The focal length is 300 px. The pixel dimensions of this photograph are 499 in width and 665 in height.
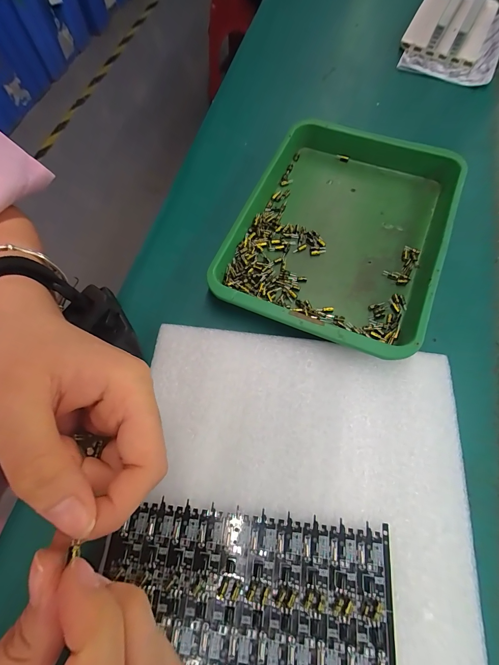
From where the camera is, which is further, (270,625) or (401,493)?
(401,493)

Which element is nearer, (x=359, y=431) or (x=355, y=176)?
(x=359, y=431)

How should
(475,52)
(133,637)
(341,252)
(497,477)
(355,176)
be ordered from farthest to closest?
(475,52) → (355,176) → (341,252) → (497,477) → (133,637)

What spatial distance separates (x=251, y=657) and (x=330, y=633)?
1.75 inches

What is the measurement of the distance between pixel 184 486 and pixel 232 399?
0.06 metres

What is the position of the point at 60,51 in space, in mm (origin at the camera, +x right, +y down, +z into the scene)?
(-949, -1412, 1514)

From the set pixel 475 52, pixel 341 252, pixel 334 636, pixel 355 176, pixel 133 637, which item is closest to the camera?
pixel 133 637

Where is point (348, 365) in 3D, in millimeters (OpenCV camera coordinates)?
(73, 25, 223)

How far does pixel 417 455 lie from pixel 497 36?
524 mm

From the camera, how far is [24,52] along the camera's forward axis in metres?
1.34

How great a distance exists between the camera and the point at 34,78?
4.606 feet

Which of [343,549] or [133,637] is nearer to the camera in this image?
[133,637]

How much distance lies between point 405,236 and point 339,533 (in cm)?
23.9

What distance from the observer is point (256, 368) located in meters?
0.22

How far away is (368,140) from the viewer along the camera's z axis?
28.8 centimetres

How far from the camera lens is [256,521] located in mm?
185

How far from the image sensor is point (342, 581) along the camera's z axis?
172mm

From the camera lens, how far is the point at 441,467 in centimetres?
19.5

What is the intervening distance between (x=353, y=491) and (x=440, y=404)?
0.09m

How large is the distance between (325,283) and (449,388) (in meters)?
0.12

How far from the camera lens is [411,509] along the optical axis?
18.6 cm

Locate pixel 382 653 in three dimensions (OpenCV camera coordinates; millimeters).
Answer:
(71, 170, 160)

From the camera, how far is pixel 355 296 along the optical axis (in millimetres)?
247
